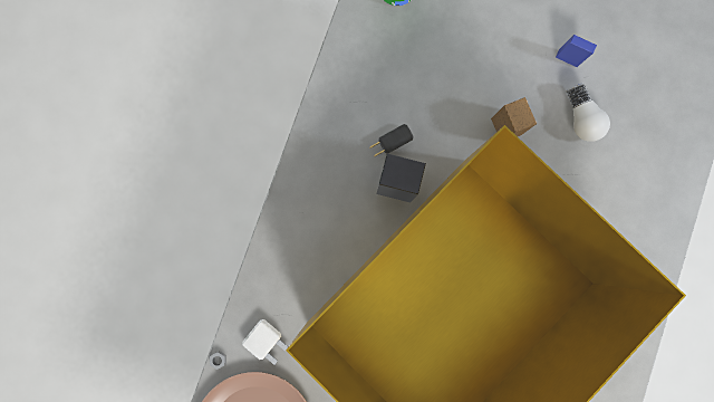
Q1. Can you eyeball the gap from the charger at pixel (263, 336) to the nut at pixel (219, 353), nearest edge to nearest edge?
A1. Approximately 0.029 m.

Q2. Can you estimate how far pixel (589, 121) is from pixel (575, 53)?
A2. Approximately 0.093 m.

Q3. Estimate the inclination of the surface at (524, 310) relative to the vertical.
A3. Approximately 90 deg.

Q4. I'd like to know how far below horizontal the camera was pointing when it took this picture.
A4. Approximately 85 deg.

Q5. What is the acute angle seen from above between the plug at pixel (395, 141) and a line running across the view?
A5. Approximately 29 deg.

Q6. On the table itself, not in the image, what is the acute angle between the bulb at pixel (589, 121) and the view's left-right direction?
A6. Approximately 68 deg.

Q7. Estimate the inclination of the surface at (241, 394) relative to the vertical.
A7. Approximately 88 deg.

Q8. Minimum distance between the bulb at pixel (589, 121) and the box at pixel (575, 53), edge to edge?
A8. Approximately 0.030 m.

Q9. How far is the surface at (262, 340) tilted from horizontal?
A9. Approximately 0 deg.

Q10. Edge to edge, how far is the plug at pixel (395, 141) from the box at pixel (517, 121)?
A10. Approximately 0.110 m.

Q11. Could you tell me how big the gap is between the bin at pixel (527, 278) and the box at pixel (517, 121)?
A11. Approximately 0.051 m.

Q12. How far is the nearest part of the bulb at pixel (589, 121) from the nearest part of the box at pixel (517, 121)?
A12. Approximately 0.065 m.

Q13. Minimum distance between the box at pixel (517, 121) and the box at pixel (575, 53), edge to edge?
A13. Approximately 0.098 m.

